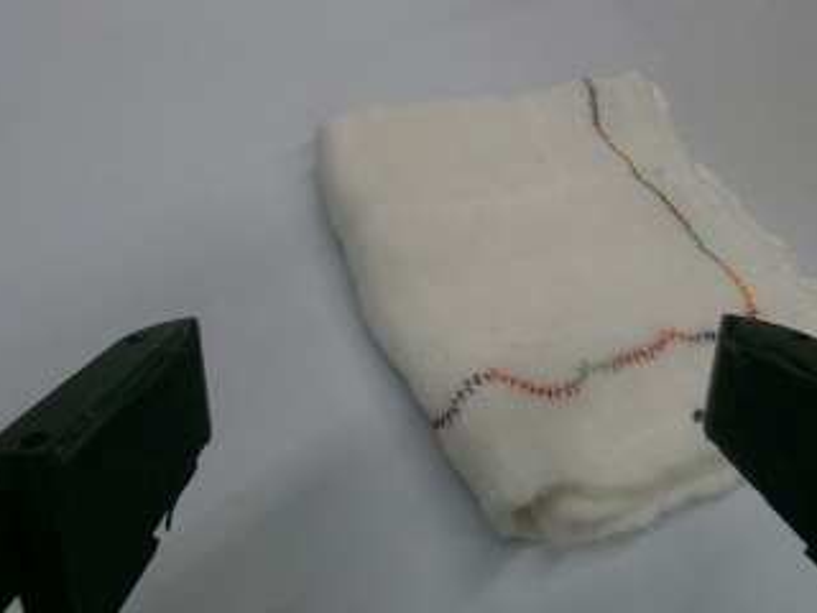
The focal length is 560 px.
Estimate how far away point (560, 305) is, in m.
0.151
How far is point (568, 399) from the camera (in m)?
0.134
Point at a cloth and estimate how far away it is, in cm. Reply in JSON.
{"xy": [570, 317], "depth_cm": 14.9}
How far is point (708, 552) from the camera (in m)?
0.132
